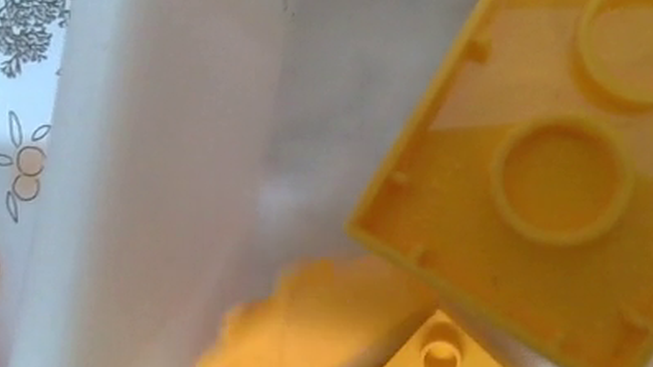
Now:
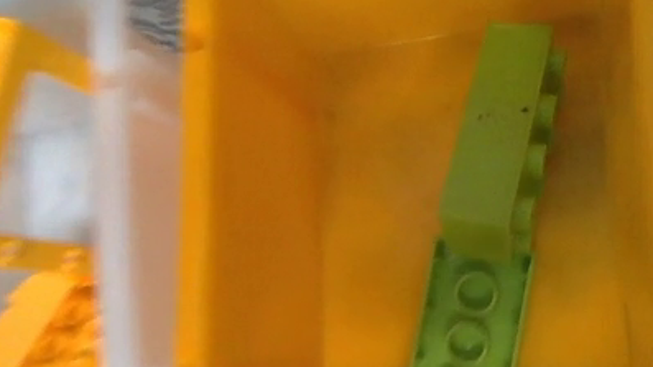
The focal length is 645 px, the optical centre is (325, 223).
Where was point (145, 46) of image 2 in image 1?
out of view
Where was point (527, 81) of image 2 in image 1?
out of view
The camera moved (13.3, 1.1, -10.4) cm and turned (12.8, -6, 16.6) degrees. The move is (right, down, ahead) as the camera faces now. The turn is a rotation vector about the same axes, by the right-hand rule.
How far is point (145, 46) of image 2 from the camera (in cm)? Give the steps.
Same point in image 1: out of view, so can't triangulate
Depth ≈ 18.8 cm
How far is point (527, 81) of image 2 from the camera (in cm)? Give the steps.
Same point in image 1: out of view, so can't triangulate
Depth ≈ 18.1 cm
